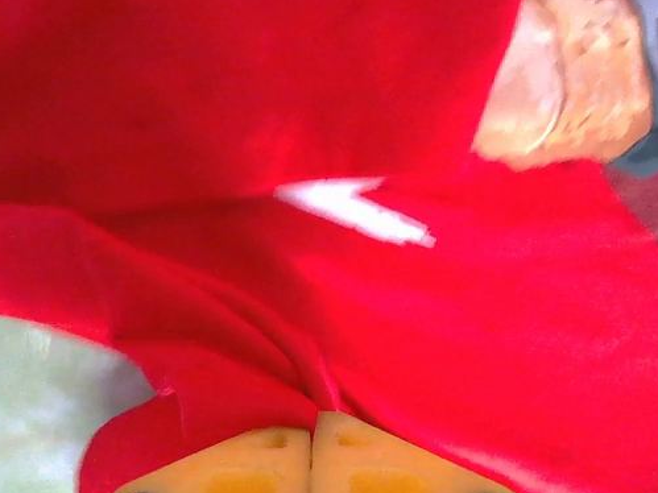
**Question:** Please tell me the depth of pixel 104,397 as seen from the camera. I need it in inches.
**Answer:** 6.6 inches.

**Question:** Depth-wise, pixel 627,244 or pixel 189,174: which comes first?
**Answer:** Pixel 189,174.

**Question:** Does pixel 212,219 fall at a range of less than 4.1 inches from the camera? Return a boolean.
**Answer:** False

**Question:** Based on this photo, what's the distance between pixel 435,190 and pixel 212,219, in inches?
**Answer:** 2.7 inches.

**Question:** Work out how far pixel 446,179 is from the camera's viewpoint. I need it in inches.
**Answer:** 6.3 inches.

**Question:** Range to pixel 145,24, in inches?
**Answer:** 5.1 inches.

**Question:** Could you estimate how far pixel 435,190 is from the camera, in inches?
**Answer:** 6.3 inches.

